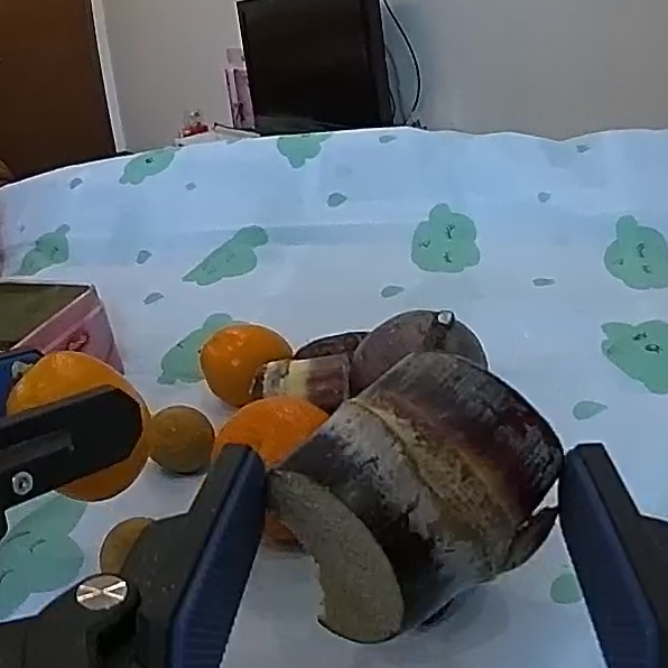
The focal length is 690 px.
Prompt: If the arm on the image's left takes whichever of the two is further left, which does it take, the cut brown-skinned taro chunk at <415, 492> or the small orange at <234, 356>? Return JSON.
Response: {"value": "the small orange"}

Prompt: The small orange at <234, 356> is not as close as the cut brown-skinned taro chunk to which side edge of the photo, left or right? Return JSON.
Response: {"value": "right"}

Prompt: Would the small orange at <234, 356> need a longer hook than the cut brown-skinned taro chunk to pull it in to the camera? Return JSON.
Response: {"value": "yes"}

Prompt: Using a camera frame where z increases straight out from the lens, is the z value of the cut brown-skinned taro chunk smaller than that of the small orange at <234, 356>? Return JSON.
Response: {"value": "yes"}

